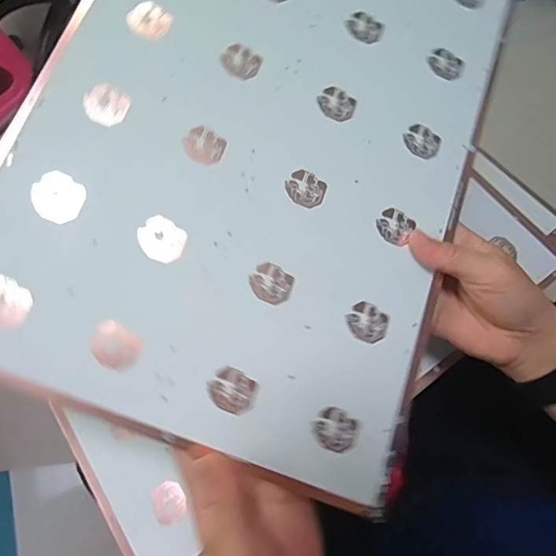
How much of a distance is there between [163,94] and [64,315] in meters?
0.155

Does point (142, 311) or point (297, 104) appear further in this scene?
point (297, 104)

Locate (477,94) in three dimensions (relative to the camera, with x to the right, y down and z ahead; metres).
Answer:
(0.149, -0.140, 0.342)

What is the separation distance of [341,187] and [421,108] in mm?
89

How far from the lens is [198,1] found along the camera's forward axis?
30.2cm

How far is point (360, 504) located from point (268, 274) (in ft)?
0.481

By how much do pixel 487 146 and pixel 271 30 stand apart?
1691mm

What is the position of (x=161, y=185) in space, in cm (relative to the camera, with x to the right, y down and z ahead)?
(-7.5, -6.0, 27.9)

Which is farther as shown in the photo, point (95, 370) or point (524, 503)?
point (524, 503)

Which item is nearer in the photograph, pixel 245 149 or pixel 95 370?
pixel 95 370

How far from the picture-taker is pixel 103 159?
27.2 cm

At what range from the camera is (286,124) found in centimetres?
30.7

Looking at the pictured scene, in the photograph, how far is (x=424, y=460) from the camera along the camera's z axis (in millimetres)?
550

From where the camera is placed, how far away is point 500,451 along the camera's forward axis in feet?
1.551

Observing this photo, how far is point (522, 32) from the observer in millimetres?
1317

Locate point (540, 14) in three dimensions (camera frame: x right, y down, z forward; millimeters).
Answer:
(720, -734, 1246)

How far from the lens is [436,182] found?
12.89 inches

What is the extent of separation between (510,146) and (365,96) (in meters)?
1.698

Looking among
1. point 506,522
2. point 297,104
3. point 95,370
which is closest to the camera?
point 95,370

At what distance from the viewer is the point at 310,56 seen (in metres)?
0.316

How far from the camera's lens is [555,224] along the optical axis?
43.0cm

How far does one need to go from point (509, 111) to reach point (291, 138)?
163.0cm

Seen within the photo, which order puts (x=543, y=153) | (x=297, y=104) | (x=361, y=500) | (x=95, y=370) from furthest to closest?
(x=543, y=153)
(x=297, y=104)
(x=361, y=500)
(x=95, y=370)
